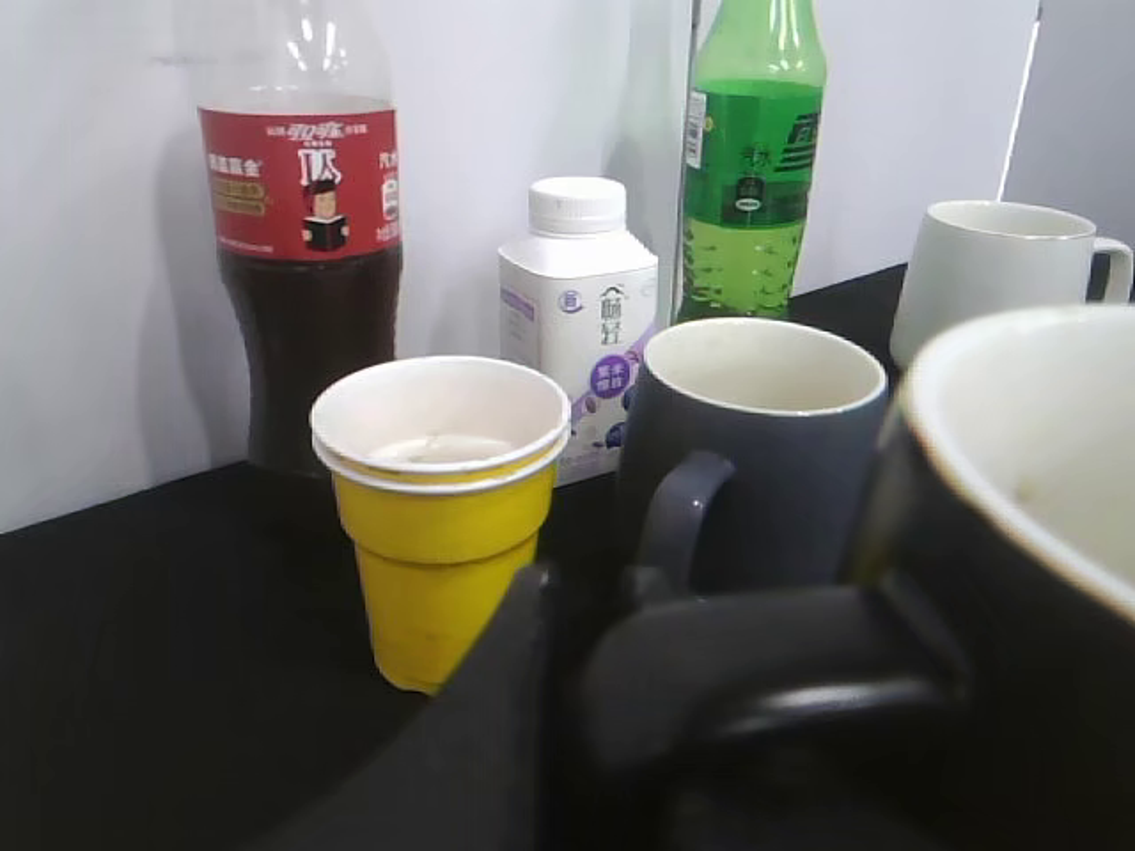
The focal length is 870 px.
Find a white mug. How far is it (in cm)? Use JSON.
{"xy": [986, 256], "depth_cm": 43.9}
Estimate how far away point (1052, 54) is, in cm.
73.9
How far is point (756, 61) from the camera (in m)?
0.383
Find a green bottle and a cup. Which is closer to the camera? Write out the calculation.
Green bottle: pixel (758, 70), depth ~ 38.3 cm
Cup: pixel (438, 451), depth ~ 28.0 cm
Compare the depths: 28.0 < 38.3
Answer: cup
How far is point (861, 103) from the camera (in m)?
0.606
